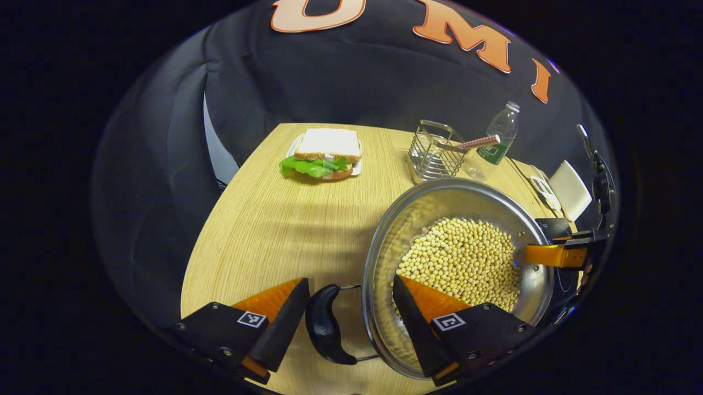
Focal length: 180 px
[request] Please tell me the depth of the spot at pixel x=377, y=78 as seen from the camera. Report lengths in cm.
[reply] 36.7
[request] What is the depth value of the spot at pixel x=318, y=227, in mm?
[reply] 202
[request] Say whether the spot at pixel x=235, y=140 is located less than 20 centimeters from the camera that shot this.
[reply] No
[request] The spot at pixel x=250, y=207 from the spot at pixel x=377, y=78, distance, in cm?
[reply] 46.9
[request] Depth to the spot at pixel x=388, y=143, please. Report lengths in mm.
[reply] 365
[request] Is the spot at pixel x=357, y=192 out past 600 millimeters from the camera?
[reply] No
